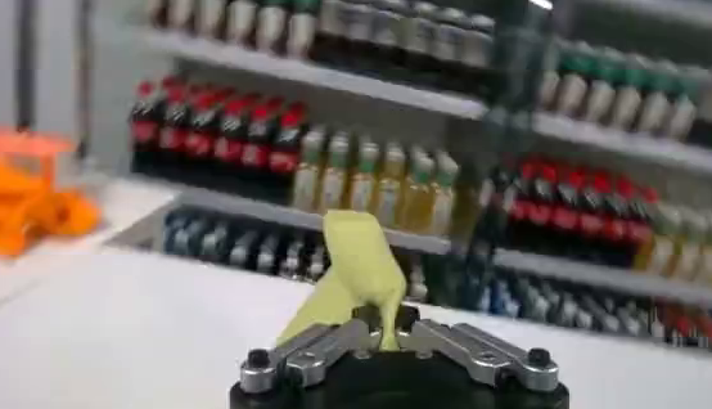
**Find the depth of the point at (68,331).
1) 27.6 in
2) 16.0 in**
2) 16.0 in

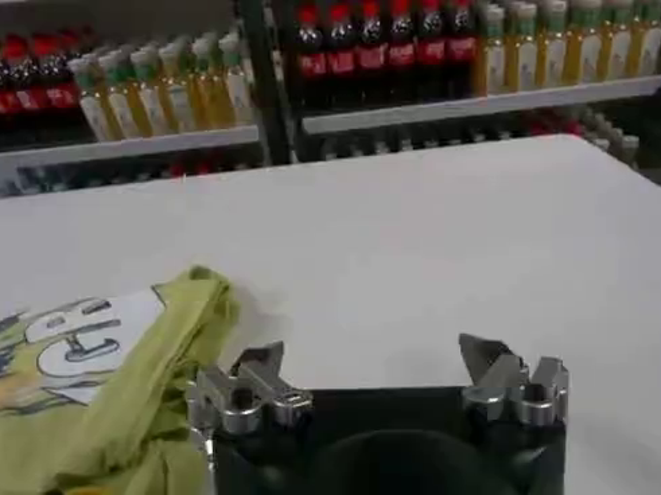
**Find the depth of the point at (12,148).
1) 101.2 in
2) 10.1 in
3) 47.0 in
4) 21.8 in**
3) 47.0 in

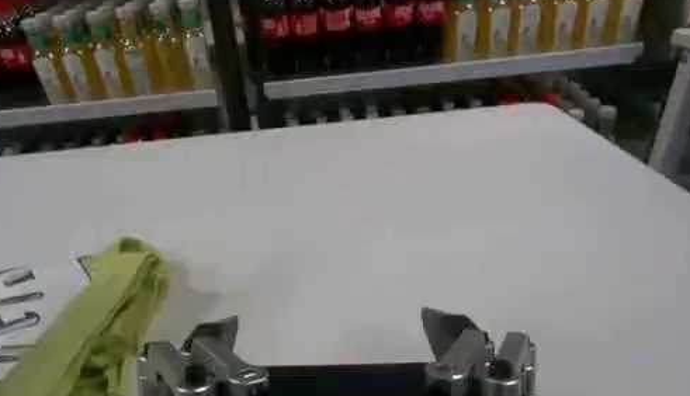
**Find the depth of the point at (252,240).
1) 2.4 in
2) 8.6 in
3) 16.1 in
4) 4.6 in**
3) 16.1 in

